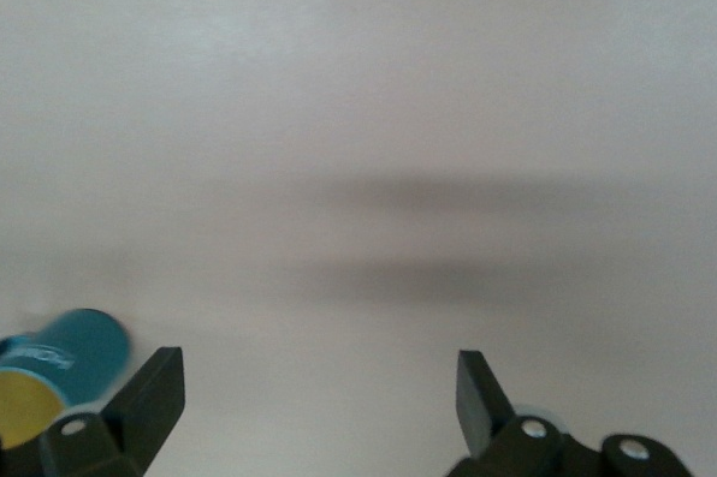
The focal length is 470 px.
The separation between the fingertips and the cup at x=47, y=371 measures 28.1 centimeters.
